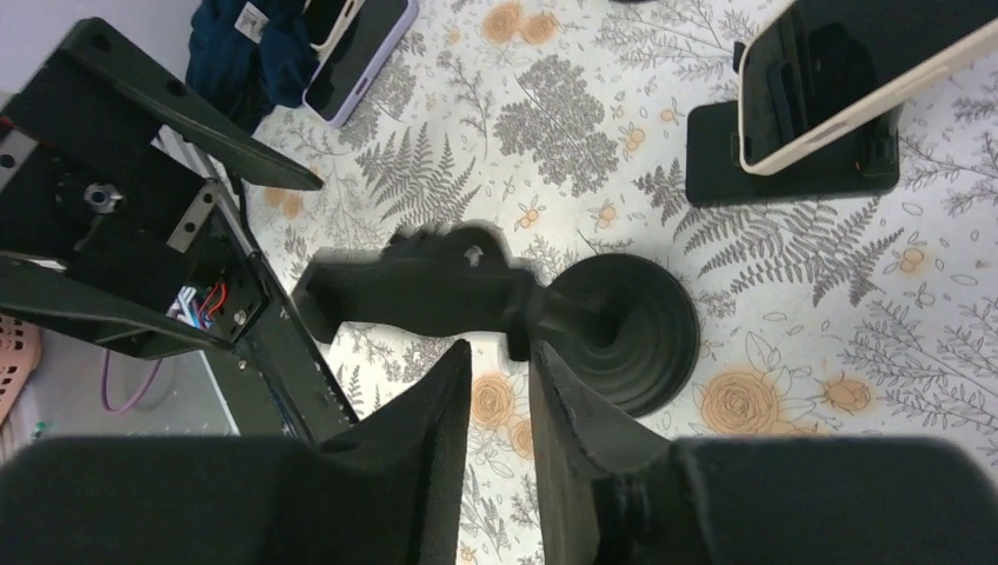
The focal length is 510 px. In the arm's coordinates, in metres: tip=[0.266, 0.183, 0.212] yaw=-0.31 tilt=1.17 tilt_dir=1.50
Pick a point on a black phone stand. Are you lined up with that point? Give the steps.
Black phone stand: at (853, 165)
Going straight down, the gripper lands at: (657, 379)
Offset right in the picture ~ 0.120 m
Offset up in the picture ~ 0.117 m
Picture right, in the arm's axes = (cos(yaw), sin(yaw)) = (cos(-0.31), sin(-0.31)) = (0.952, -0.305)
Picture up, in the arm's axes = (-sin(yaw), cos(yaw)) = (0.305, 0.952)
Move = offset right * picture right + offset up * picture up = 0.120 * (0.952, -0.305) + 0.117 * (0.305, 0.952) = (0.150, 0.075) m
Goal = tip + move = (0.266, 0.183) + (0.150, 0.075) = (0.416, 0.258) m
Distance to move = sqrt(0.150**2 + 0.075**2) = 0.168 m
Lined up (within 0.02 m)? 0.168 >= 0.02, so no
